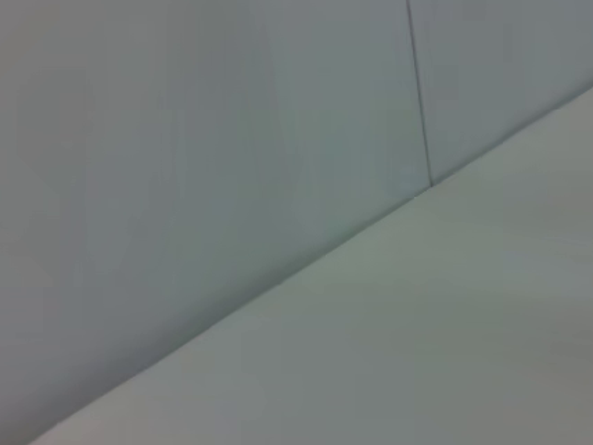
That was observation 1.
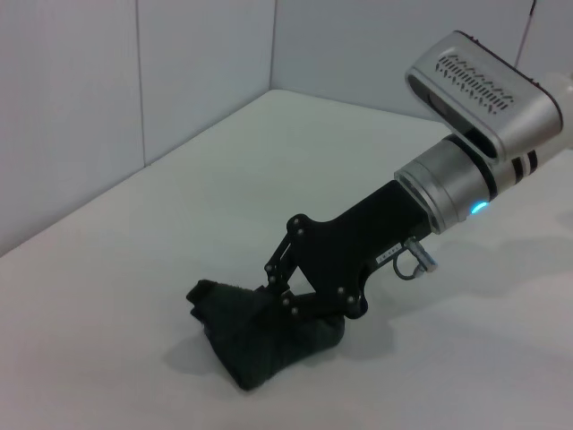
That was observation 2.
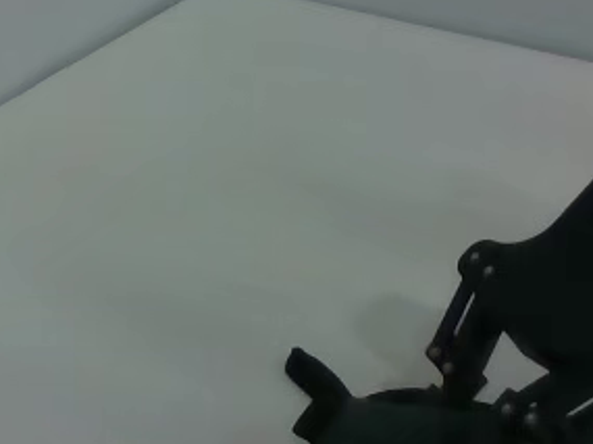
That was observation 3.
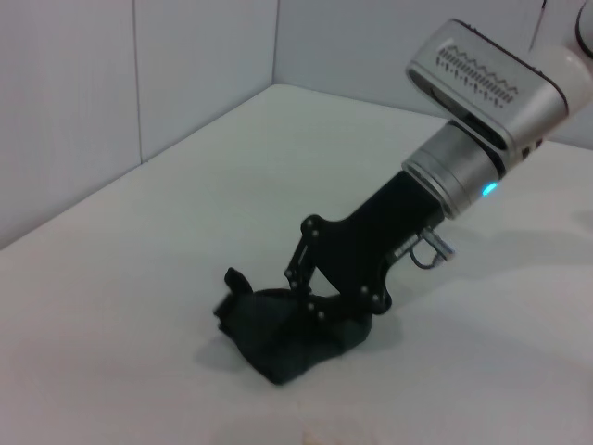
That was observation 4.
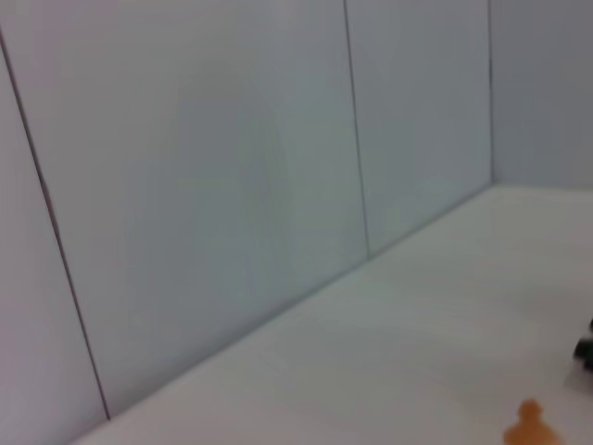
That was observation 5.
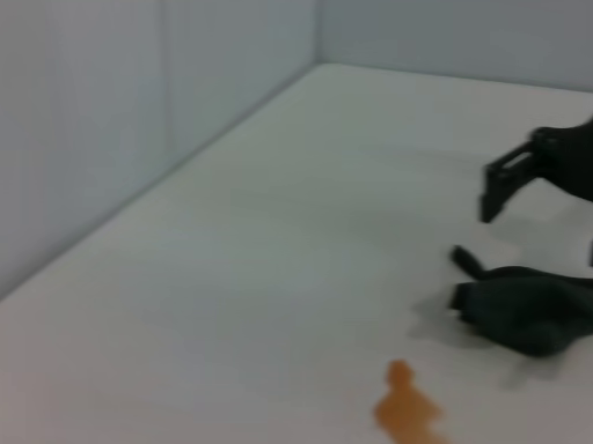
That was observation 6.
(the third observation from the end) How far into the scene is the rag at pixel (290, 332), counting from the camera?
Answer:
15.7 inches or so.
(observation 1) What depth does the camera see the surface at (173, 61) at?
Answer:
That's 18.3 inches.
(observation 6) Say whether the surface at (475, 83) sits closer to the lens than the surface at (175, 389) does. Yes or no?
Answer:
No
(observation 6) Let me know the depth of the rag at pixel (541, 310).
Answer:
Its depth is about 20.1 inches.
